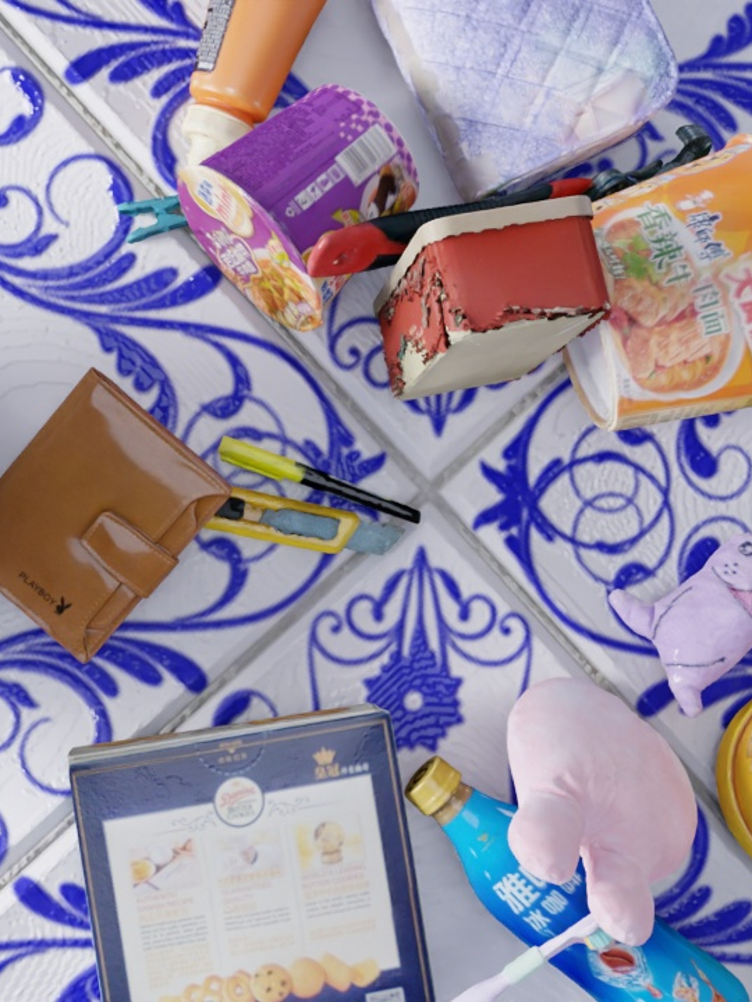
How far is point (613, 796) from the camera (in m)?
0.654
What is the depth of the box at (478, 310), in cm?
66.9
